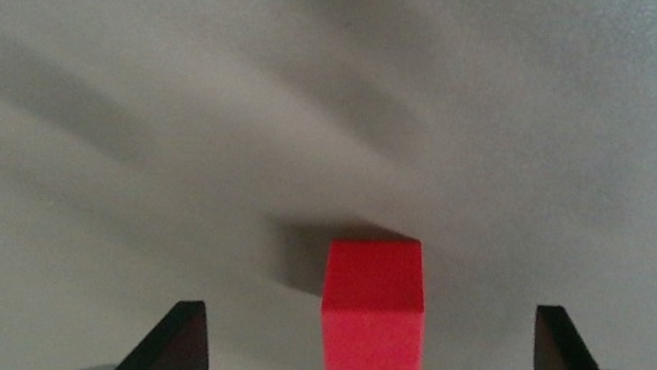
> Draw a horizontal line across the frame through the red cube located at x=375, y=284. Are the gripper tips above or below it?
below
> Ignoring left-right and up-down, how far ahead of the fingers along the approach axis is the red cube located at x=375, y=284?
1.0 in
